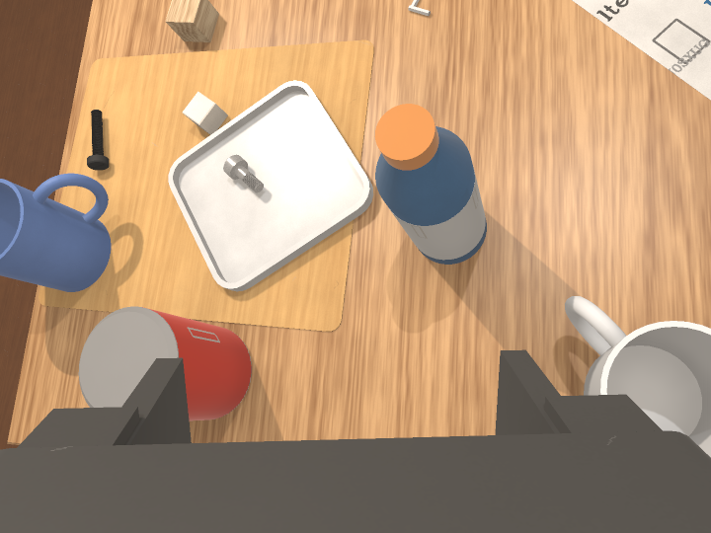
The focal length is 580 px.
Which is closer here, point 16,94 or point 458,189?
point 458,189

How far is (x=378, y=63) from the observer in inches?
19.24

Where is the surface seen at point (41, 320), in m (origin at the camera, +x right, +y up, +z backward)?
(-0.287, -0.049, -0.528)

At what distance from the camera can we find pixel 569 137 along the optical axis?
1.405 feet

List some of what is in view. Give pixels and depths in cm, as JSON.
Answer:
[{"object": "mug", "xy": [651, 368], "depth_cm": 37.5}, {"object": "can", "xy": [164, 337], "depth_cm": 36.1}, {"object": "bottle", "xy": [430, 185], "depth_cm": 30.5}, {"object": "bolt", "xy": [241, 172], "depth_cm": 48.1}, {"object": "tray", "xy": [289, 197], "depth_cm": 47.9}, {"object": "cube", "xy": [204, 114], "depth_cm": 49.8}]

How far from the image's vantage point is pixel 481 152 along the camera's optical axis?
445 mm

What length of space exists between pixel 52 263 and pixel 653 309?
45.3 centimetres

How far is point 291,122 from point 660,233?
0.980 ft

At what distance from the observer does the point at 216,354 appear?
16.00 inches

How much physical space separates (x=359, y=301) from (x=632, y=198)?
0.685 ft

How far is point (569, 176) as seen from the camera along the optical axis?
0.422 m

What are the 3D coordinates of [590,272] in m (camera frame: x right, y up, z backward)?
(0.163, -0.004, -0.403)

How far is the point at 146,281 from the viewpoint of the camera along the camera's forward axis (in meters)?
0.504

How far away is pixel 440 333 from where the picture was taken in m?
0.422

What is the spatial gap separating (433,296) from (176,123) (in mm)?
291

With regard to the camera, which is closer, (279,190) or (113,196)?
(279,190)

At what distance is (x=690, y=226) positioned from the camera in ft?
1.282

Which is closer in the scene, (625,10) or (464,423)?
(464,423)
